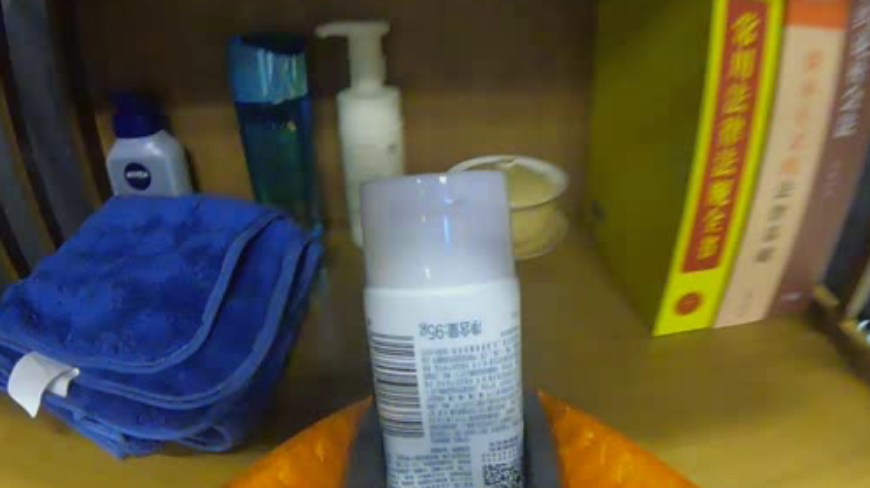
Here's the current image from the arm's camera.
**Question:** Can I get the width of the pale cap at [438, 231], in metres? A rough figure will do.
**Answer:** Looks like 0.03 metres.

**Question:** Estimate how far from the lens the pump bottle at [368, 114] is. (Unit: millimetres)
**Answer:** Approximately 420 millimetres.

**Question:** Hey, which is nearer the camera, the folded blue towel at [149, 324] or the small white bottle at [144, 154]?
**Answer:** Looks like the folded blue towel.

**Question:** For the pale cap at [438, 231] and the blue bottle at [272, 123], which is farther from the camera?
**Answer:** The blue bottle, it's more distant.

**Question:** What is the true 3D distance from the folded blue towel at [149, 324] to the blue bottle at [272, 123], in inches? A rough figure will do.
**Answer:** Best guess: 7 inches.

